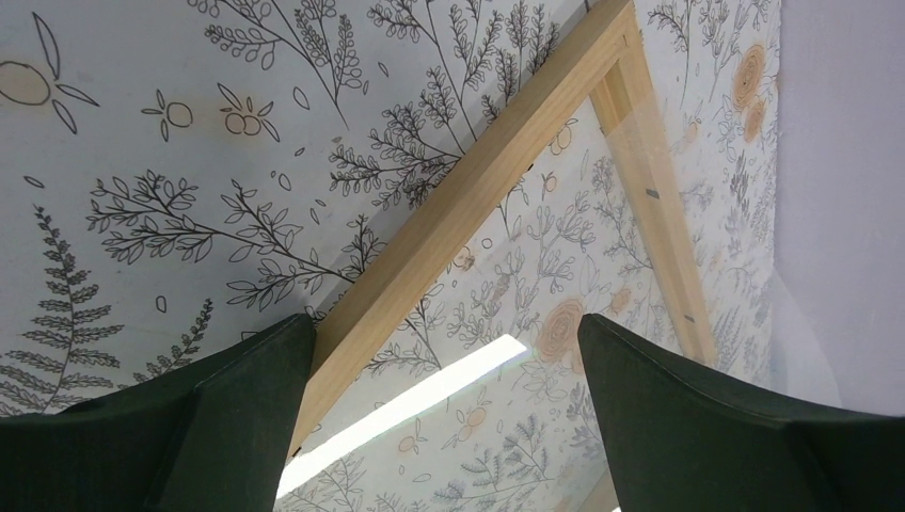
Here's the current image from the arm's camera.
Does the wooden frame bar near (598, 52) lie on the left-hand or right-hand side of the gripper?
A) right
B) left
A
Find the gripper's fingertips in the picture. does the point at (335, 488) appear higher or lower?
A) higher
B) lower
B
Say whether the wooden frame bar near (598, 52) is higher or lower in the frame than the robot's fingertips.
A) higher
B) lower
A
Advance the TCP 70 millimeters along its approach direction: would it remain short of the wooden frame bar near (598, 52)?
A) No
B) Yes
B
